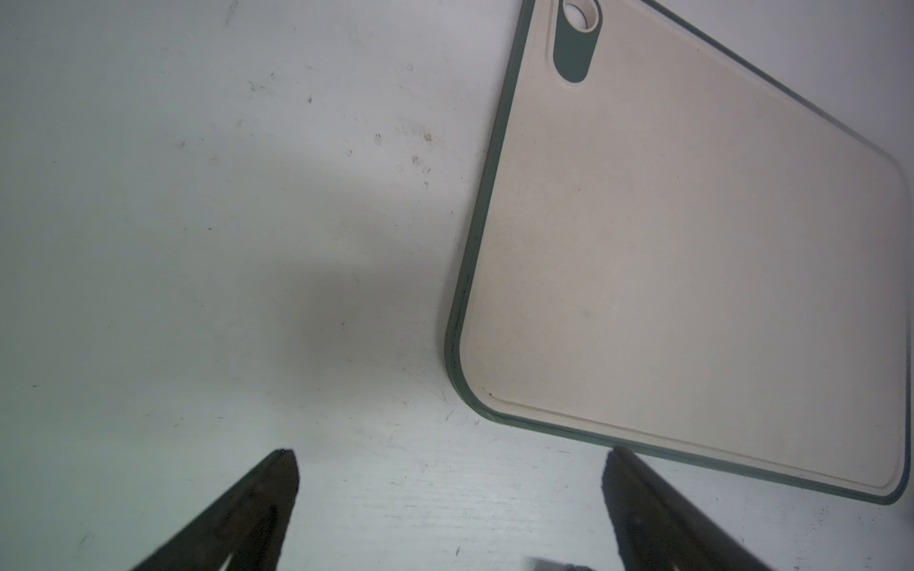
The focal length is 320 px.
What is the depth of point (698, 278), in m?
0.216
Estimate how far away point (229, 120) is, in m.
0.151
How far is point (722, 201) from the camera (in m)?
0.229
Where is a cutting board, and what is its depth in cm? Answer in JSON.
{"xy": [680, 310], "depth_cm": 20.9}
